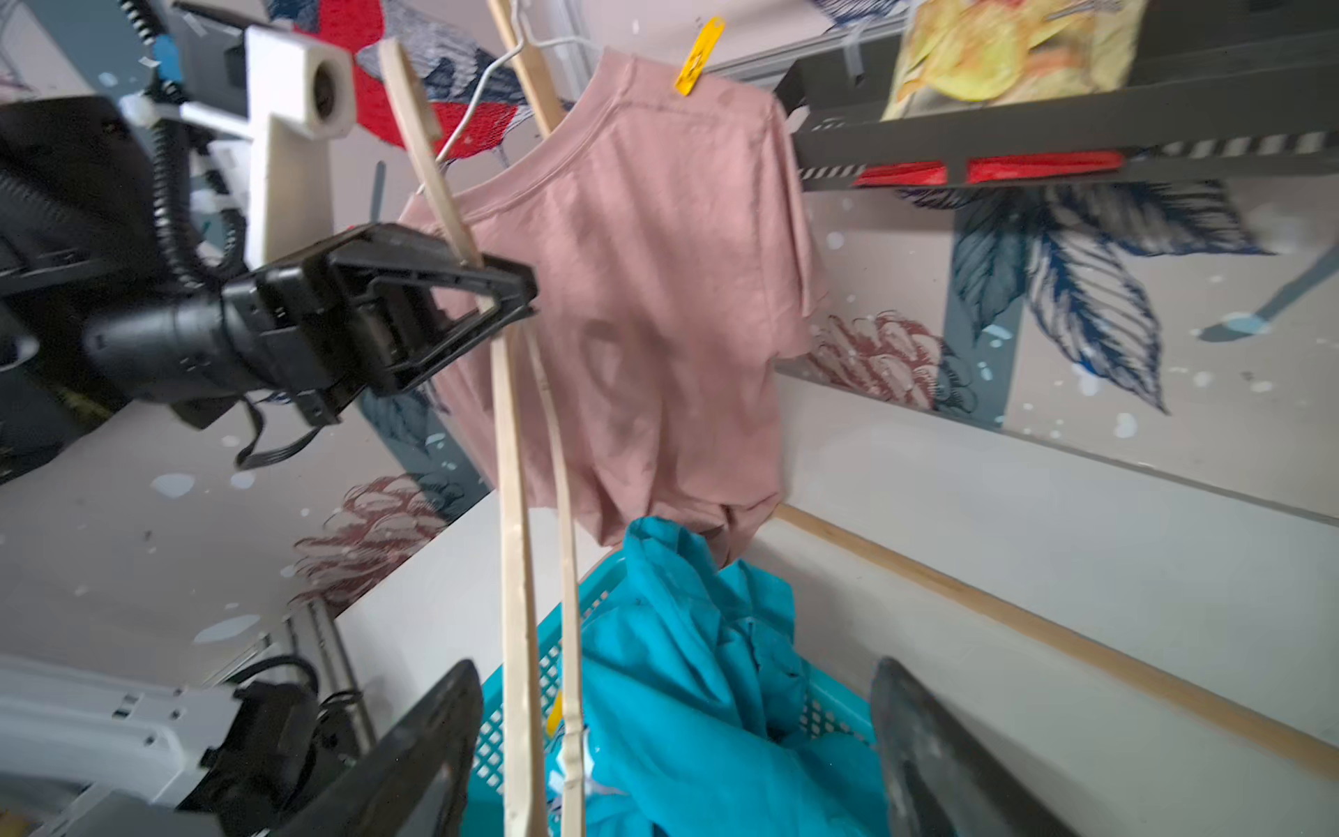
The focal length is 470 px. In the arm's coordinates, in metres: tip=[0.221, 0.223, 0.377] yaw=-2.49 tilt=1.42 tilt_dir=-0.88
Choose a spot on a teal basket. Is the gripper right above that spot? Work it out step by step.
Teal basket: at (834, 707)
Spot straight below the gripper: below the picture
Error right in the picture ≈ 0.052 m
Error up in the picture ≈ 0.109 m
Picture right, in the arm's axes = (cos(yaw), sin(yaw)) = (cos(-2.49), sin(-2.49)) = (-0.795, -0.606)
Picture up, in the arm's axes = (-sin(yaw), cos(yaw)) = (0.606, -0.795)
Move = error right × picture right + error up × picture up = 0.052 × (-0.795, -0.606) + 0.109 × (0.606, -0.795) = (0.025, -0.118) m
Goal = tip + move = (0.221, 0.223) + (0.025, -0.118) = (0.246, 0.105) m
Length of the move = √(0.025² + (-0.118)²) = 0.121 m
Lined up (within 0.02 m)? 0.121 ≥ 0.02, so no
